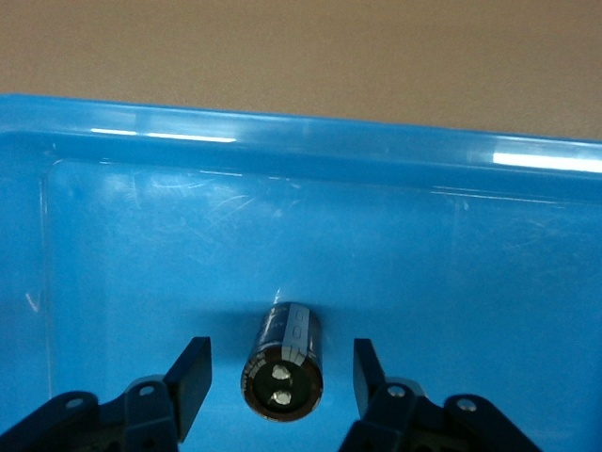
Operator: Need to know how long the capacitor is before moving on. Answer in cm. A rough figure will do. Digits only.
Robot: 5
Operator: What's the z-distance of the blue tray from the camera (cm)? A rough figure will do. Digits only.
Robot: 17
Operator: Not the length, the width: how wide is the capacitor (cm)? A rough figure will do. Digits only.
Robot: 3
